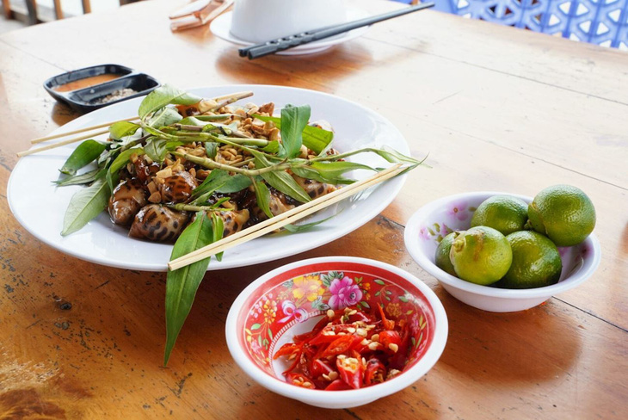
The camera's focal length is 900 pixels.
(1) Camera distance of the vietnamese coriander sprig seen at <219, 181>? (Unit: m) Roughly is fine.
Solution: 0.52 m.
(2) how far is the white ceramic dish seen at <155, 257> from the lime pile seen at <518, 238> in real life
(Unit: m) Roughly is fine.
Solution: 0.19 m.
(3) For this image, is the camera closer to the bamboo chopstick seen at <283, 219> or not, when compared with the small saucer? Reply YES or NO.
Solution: YES.
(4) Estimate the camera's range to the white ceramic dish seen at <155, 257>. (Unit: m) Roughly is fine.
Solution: 0.48 m.
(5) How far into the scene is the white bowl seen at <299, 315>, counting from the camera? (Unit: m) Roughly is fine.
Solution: 0.47 m.
